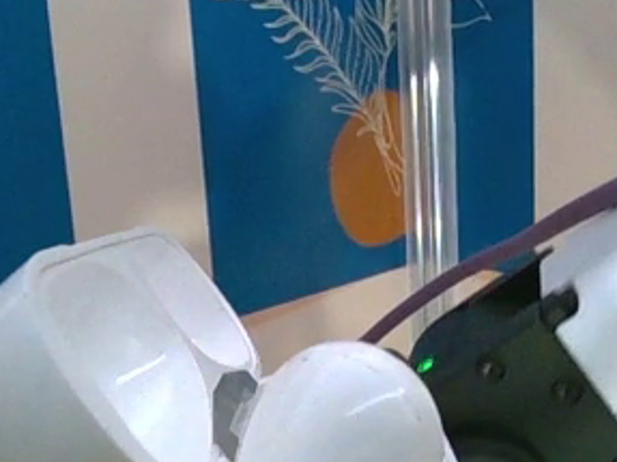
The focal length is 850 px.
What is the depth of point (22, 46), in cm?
61.9
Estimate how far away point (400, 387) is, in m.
0.070
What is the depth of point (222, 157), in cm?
75.0
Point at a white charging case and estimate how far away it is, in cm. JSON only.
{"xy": [102, 377], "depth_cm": 6.4}
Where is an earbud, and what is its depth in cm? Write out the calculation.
Location: (340, 450)
Opposite edges: (239, 451), (443, 451)
Size in pixels = 443 - 239 = 204 px
Actual size ≈ 1.6 cm
Depth = focal length · actual size / size in pixels = 850 · 1.6 / 204 = 6.7 cm
